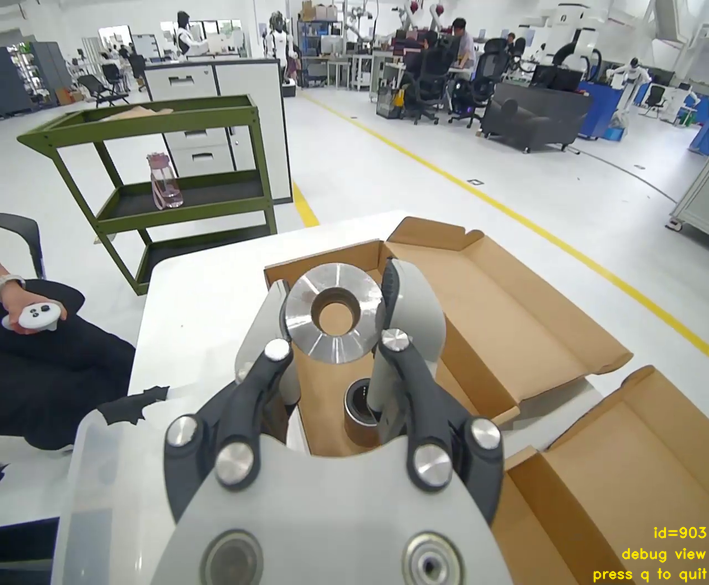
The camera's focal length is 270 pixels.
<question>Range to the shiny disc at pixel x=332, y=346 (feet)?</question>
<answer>0.3 feet</answer>
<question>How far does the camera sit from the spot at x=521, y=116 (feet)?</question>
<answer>8.1 feet</answer>
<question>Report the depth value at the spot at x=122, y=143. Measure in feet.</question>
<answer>9.5 feet</answer>
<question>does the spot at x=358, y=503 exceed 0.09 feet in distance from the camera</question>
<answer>Yes</answer>
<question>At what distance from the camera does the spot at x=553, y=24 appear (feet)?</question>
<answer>7.3 feet</answer>
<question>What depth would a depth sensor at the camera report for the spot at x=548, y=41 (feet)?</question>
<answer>7.6 feet</answer>
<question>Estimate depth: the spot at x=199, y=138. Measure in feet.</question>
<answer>5.1 feet</answer>
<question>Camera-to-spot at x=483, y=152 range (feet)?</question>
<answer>8.7 feet</answer>
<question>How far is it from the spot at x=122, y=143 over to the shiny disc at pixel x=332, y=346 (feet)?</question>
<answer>13.5 feet</answer>
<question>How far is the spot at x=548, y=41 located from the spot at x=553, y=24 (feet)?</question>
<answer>0.5 feet</answer>
